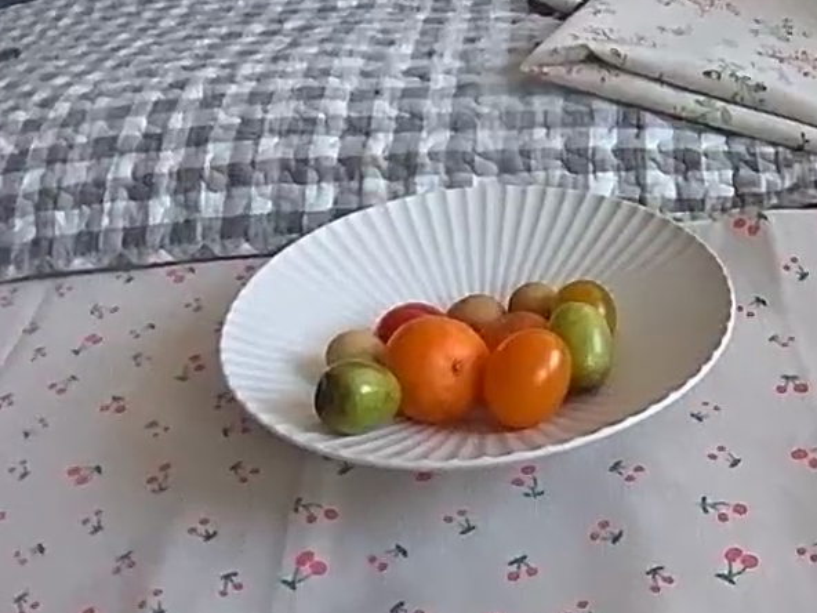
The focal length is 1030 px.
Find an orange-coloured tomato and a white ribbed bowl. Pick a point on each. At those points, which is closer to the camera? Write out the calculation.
Orange-coloured tomato: pixel (527, 376), depth ≈ 38.2 cm
White ribbed bowl: pixel (338, 279), depth ≈ 47.9 cm
Compare the depths: 38.2 < 47.9
Closer: orange-coloured tomato
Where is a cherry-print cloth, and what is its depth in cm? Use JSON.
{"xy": [752, 569], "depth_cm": 34.9}
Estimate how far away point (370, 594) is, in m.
0.360
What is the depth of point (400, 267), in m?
0.492
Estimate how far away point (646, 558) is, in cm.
35.8
